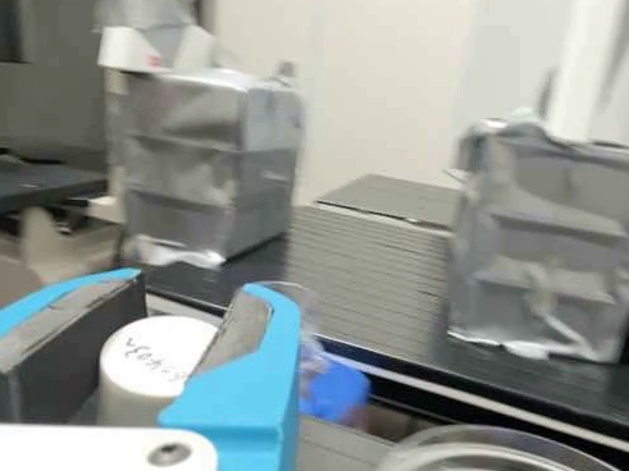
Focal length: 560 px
How far is it from pixel (395,54) over to pixel (419,101)?
A: 4.0 inches
B: 7.7 inches

A

Give the depth of pixel (352,206) relative to the camera.
A: 14.5 inches
B: 37.9 inches
C: 23.4 inches
D: 8.9 inches

C

Figure out whether pixel (395,54) or pixel (596,7) is nearer the camera.
A: pixel (395,54)
B: pixel (596,7)

B

Which one is more in the foreground, pixel (127,72) or pixel (45,245)?
A: pixel (127,72)
B: pixel (45,245)

A

how far away is pixel (500,438) from the camera in this shot
A: 4.5 inches
B: 12.3 inches
C: 7.5 inches
D: 2.7 inches

C

I'd like to know the distance between pixel (127,72) and pixel (45,245).
A: 9.1 inches
B: 6.5 inches

B

How far apart are pixel (596,7) and pixel (500,438) in real space, point to point?
A: 3.9 inches
B: 8.0 inches
C: 1.9 inches

B

What distance separates pixel (419,101) from the camera?
A: 84.3 inches
B: 165.5 inches
C: 42.9 inches

C

